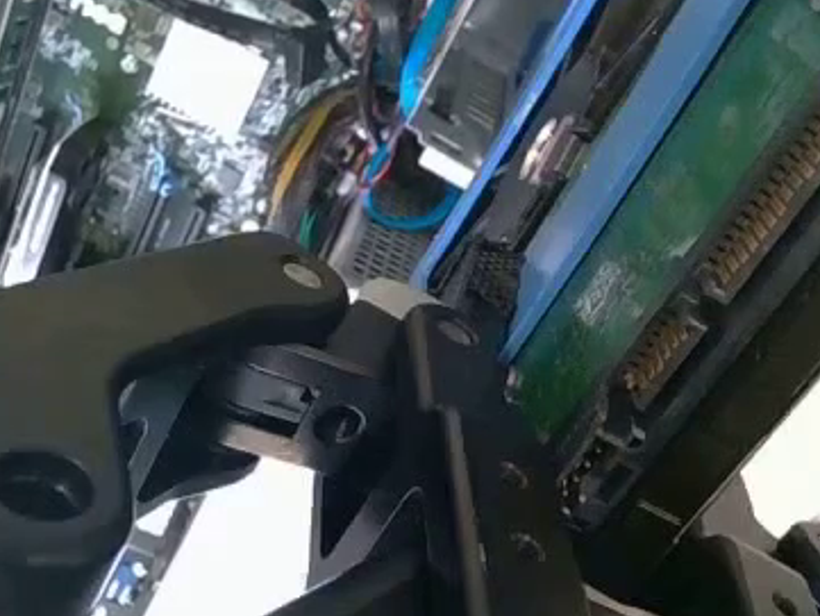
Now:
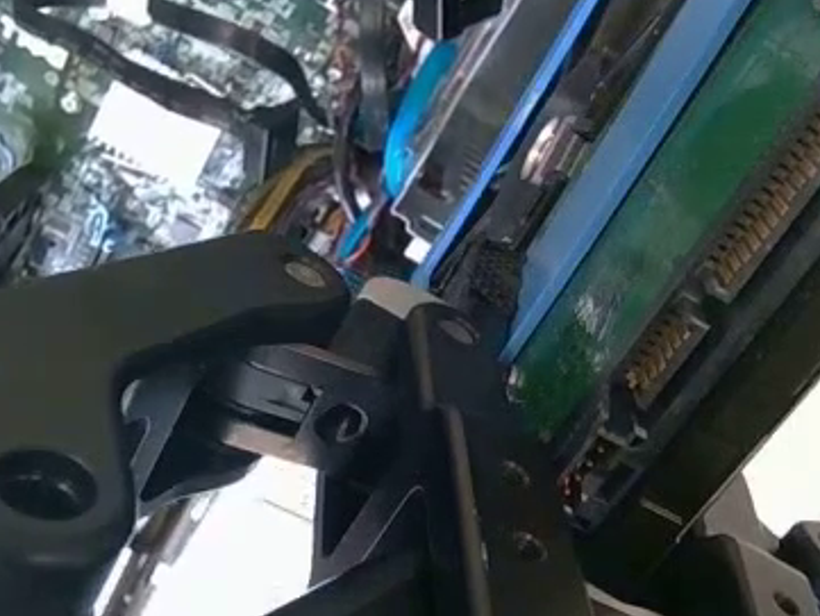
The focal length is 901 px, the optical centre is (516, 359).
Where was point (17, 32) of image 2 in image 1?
[82, 4]
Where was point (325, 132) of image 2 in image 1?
[350, 72]
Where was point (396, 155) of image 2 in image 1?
[409, 84]
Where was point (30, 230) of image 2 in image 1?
[98, 178]
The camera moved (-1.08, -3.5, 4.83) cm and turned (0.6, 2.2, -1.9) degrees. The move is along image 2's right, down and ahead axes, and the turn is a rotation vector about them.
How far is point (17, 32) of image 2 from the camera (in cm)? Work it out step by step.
Match in image 1: (82, 4)
Lens distortion: small
Corrected for the turn = (82, 4) rotated by (-0.6, -2.2, 1.9) degrees = (53, -7)
Parallax in y = -7 - 32 = -39 px
Pixels from centre = -7 - 359 = -366 px
Depth = (focal length * move down - pixels from centre * move ahead) / parallax = (901 * (-3.5) - (-366) * 4.83) / (-39) = (-3153.5 - (-1767.78)) / (-39) = -1385.72 / (-39) = 35.5 cm
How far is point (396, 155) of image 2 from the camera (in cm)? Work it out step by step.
Match in image 1: (409, 84)
Lens distortion: small
Corrected for the turn = (409, 84) rotated by (-0.6, -2.2, 1.9) degrees = (383, 89)
Parallax in y = 89 - 155 = -66 px
Pixels from centre = 89 - 359 = -270 px
Depth = (focal length * move down - pixels from centre * move ahead) / parallax = (901 * (-3.5) - (-270) * 4.83) / (-66) = (-3153.5 - (-1304.1)) / (-66) = -1849.4 / (-66) = 28.0 cm
